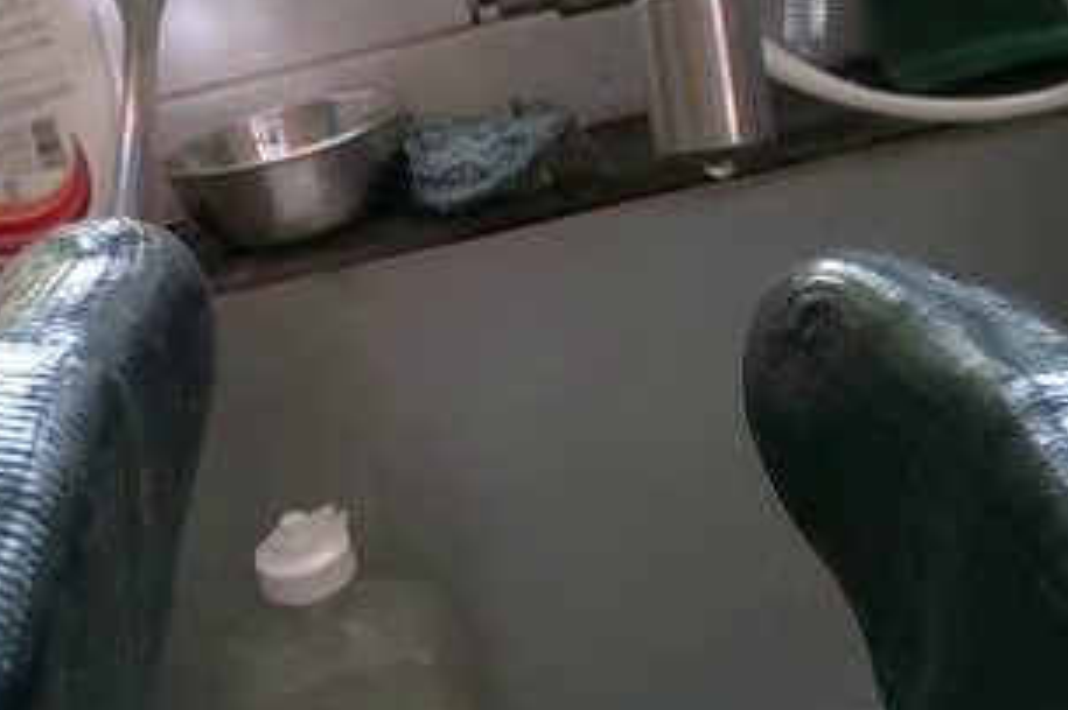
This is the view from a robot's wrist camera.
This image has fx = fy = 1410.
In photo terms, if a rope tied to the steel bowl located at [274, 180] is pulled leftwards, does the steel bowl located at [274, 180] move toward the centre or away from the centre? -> away from the centre
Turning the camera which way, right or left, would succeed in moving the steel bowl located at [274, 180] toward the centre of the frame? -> left
